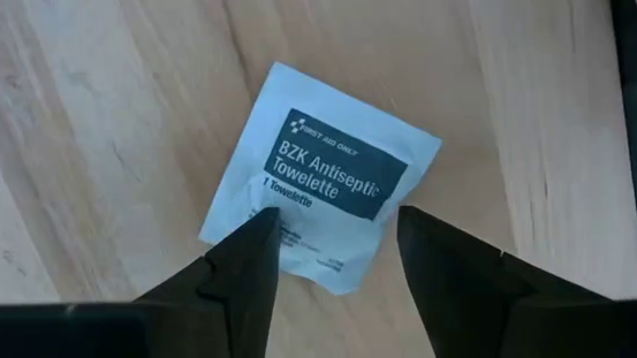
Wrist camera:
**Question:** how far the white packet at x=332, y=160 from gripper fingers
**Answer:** 1.9 cm

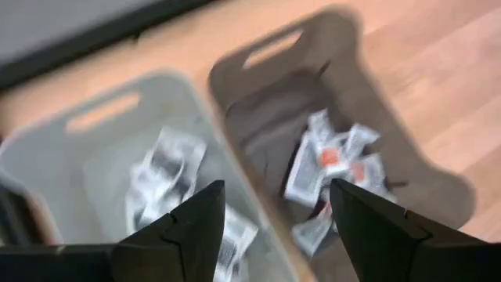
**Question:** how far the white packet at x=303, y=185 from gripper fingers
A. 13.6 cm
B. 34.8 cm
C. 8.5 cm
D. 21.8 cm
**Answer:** A. 13.6 cm

